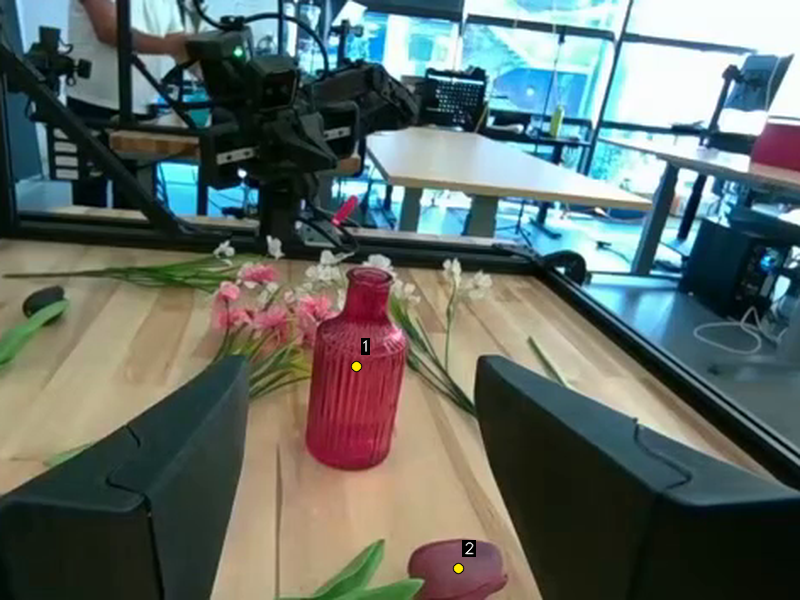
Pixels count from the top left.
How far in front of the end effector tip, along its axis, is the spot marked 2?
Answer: 4.0 inches
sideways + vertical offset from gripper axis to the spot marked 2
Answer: Right by 2.1 inches, down by 6.3 inches
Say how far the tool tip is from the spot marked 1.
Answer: 9.0 inches
